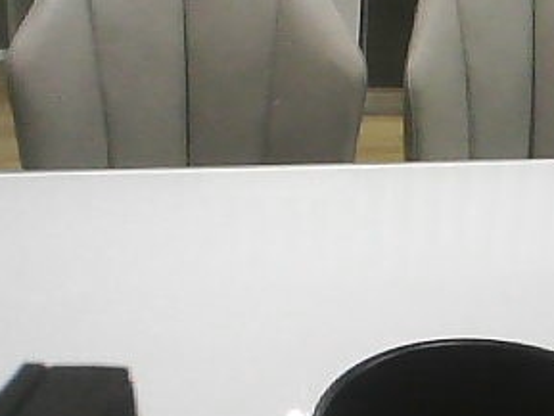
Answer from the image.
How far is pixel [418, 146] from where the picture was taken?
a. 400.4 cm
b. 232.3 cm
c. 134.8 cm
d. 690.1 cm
c
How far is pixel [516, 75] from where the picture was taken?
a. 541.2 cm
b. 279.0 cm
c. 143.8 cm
c
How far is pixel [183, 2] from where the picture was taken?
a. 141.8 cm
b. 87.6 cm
a
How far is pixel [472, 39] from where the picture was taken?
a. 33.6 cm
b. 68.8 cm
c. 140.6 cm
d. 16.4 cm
c
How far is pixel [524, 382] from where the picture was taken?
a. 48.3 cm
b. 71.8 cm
a
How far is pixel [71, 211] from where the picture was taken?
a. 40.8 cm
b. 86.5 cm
b
